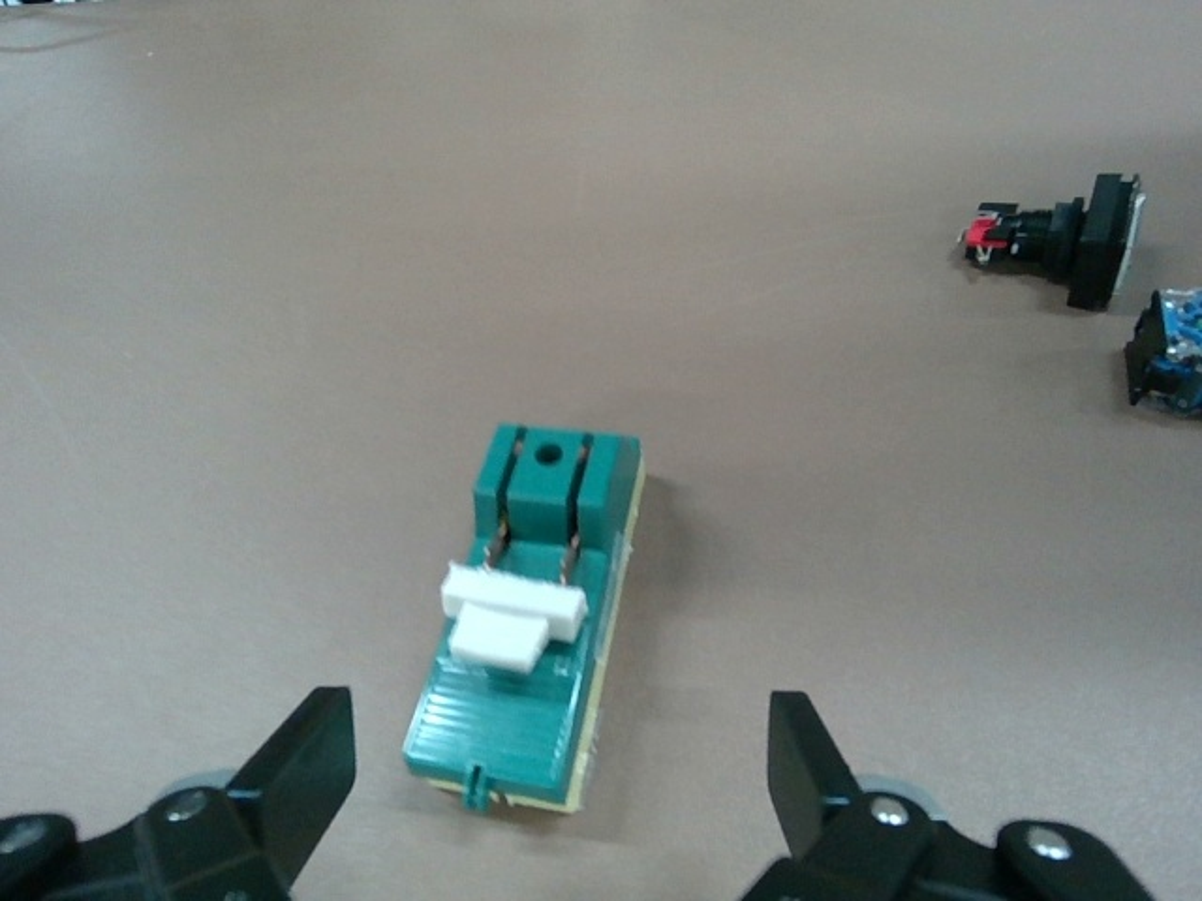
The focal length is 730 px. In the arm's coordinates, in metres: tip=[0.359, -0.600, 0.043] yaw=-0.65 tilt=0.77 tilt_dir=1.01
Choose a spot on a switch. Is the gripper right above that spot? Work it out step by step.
Switch: at (534, 620)
Going straight down, the gripper lands at: (581, 777)
Error right in the picture: about -0.010 m
Error up in the picture: about 0.033 m
Picture right, in the arm's axes = (cos(yaw), sin(yaw)) = (cos(-0.65), sin(-0.65)) = (0.796, -0.605)
Picture up, in the arm's axes = (-sin(yaw), cos(yaw)) = (0.605, 0.796)
Move = error right * picture right + error up * picture up = -0.010 * (0.796, -0.605) + 0.033 * (0.605, 0.796) = (0.012, 0.032) m
Target = tip + move = (0.359, -0.600) + (0.012, 0.032) = (0.371, -0.568) m
Length of the move = sqrt(0.012^2 + 0.032^2) = 0.034 m
Lined up (within 0.02 m)? 0.034 >= 0.02, so no
